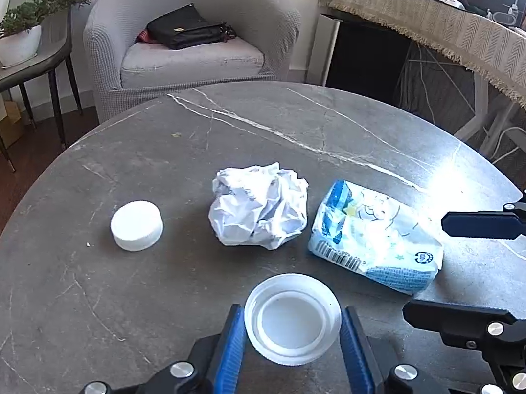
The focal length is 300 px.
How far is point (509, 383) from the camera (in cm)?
7.7
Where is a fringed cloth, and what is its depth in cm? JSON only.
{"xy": [466, 32], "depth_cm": 64.0}
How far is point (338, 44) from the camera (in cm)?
122.9
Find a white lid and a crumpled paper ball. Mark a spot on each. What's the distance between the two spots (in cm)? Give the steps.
White lid: at (292, 325), depth ≈ 12.5 cm
Crumpled paper ball: at (261, 207), depth ≈ 14.4 cm
Gap across the image ≈ 5.4 cm
Depth gap = 14.4 - 12.5 = 1.9 cm
Distance = sqrt(gap across the image^2 + depth gap^2) = sqrt(5.4^2 + 1.9^2) = 5.7 cm
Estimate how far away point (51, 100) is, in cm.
108.3
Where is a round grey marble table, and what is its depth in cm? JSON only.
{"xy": [99, 305], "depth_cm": 12.7}
